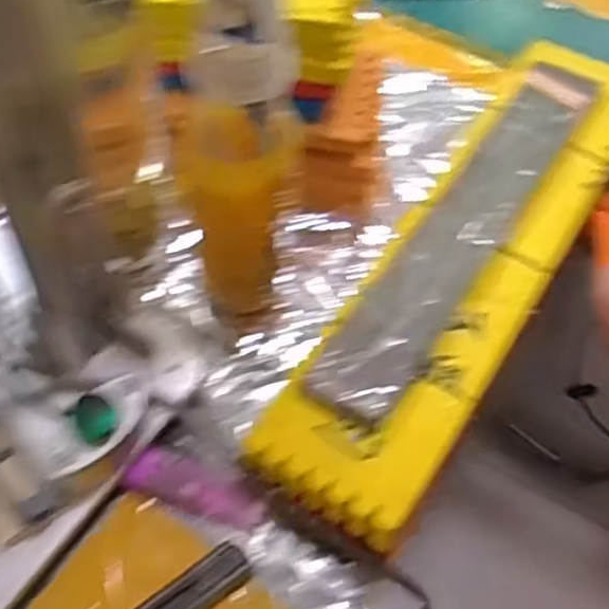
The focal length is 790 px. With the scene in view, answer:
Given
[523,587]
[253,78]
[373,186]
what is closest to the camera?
[253,78]

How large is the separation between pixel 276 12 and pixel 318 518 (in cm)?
21.6

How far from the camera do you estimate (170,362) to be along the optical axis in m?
0.39

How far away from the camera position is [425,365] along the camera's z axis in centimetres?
38.8

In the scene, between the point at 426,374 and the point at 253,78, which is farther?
the point at 426,374

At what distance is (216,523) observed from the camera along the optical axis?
0.37 metres

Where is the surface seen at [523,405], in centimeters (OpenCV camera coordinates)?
(36.2, 16.9, 133.5)

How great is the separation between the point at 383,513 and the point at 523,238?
18.3 centimetres

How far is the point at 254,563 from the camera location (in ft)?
1.17

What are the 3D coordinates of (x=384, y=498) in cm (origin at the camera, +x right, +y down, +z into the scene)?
(3.5, 8.5, 34.5)

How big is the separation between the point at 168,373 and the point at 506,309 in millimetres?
175

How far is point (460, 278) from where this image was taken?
0.41 metres

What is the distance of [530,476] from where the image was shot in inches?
51.88

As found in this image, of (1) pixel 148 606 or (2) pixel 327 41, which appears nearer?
(1) pixel 148 606

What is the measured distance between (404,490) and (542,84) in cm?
29.0

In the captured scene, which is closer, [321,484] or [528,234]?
[321,484]

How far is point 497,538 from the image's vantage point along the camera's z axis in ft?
4.28

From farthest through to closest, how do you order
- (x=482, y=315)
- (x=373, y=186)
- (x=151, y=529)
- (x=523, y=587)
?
(x=523, y=587) > (x=373, y=186) > (x=482, y=315) > (x=151, y=529)

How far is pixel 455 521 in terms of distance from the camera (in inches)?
52.07

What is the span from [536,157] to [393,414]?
0.20 meters

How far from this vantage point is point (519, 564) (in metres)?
1.29

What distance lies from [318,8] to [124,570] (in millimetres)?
295

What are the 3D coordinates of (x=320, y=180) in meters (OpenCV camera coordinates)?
(0.009, -0.076, 0.498)
